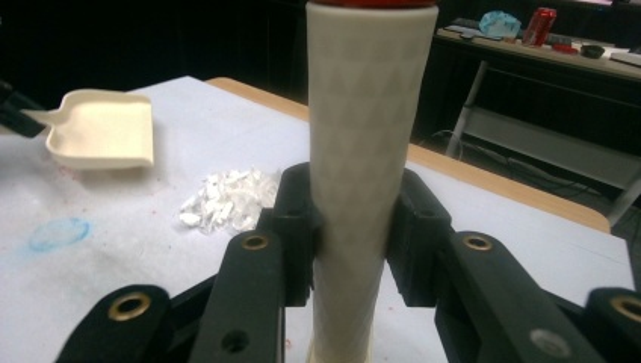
How far into the scene is point x=179, y=285, counting from the camera in inches? Answer in JSON. -> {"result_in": 11}
What's the z-distance of point x=272, y=62 from the camera in inches? Answer in JSON. -> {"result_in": 62}
is point x=34, y=313 behind point x=534, y=232 depth-wise
Answer in JSON. -> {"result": false}
